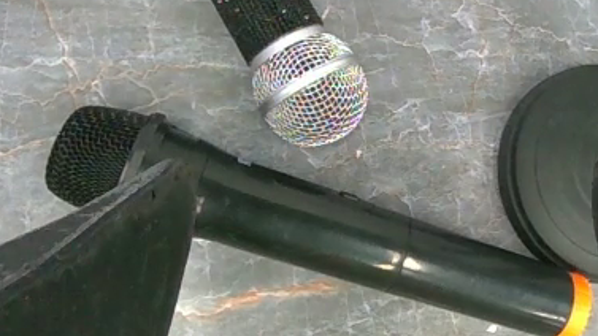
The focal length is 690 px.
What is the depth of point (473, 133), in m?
0.349
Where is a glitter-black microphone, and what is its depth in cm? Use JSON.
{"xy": [311, 91], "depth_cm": 28.4}
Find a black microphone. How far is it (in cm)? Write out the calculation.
Position in the image: (273, 214)
Endpoints: (55, 142), (590, 293)
Size in pixels = sqrt((590 - 55)^2 + (293 - 142)^2) = 556 px
Physical size: about 23.8 cm
Distance = focal length * physical size / size in pixels = 690 * 23.8 / 556 = 29.5 cm
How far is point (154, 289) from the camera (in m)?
0.125
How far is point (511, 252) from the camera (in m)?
0.319
